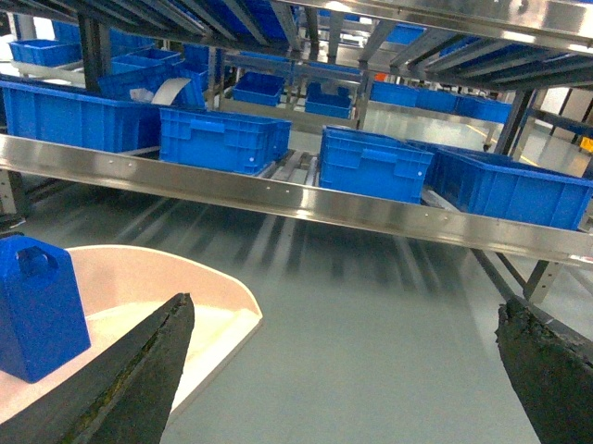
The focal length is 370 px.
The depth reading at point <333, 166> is one thousand eighty millimetres.
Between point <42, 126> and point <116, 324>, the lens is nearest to point <116, 324>.
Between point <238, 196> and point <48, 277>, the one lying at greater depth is point <238, 196>.
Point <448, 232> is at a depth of one thousand forty-eight millimetres.
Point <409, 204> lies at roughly one thousand twenty-nine millimetres from the camera.
